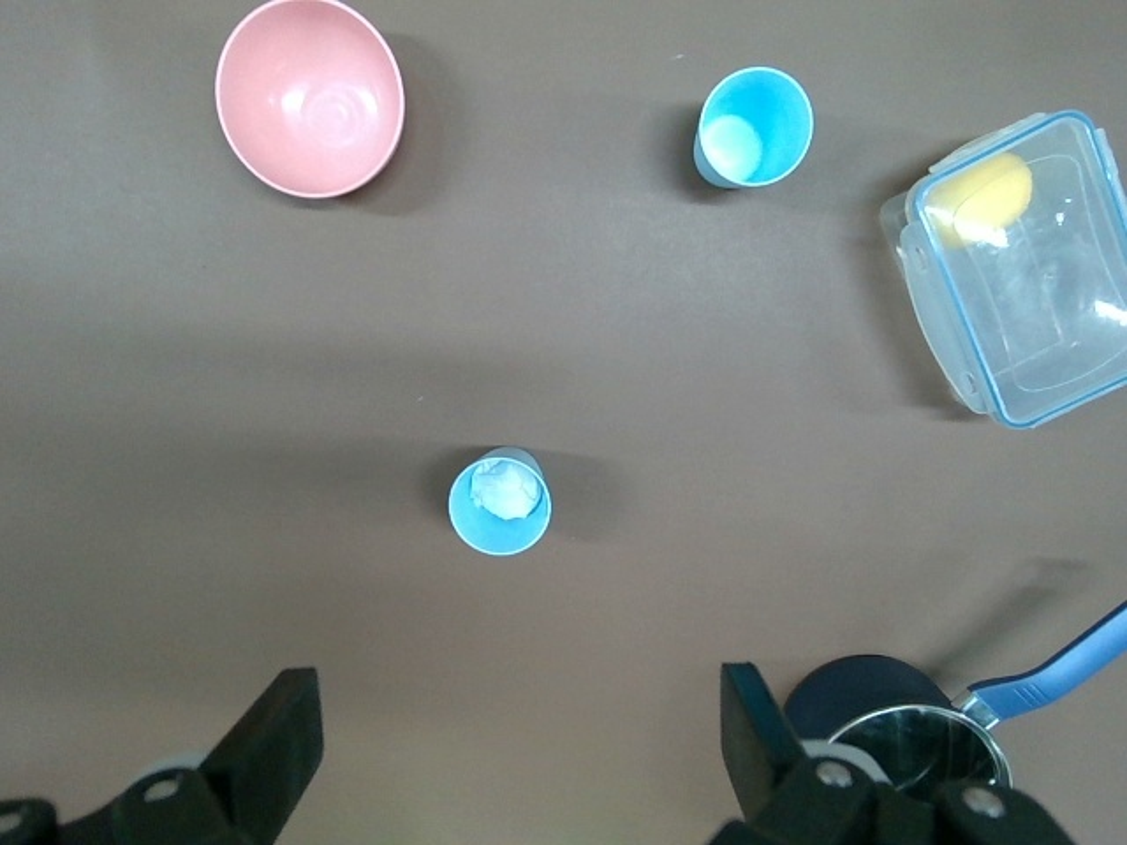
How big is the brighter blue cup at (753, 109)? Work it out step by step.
True size ≈ 8.3 cm
Endpoints: (753, 67), (753, 185)
Size in the image = 185 − 67 = 118 px
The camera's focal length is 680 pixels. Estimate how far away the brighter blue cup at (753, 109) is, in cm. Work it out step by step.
Distance = focal length × true size / size in the image = 680 × 8.3 / 118 = 47.8 cm
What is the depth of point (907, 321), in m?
0.560
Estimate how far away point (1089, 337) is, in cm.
51.1
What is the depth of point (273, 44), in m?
0.491
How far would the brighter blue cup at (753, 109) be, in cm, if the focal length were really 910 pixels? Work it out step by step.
Distance = focal length × true size / size in the image = 910 × 8.3 / 118 = 64.0 cm
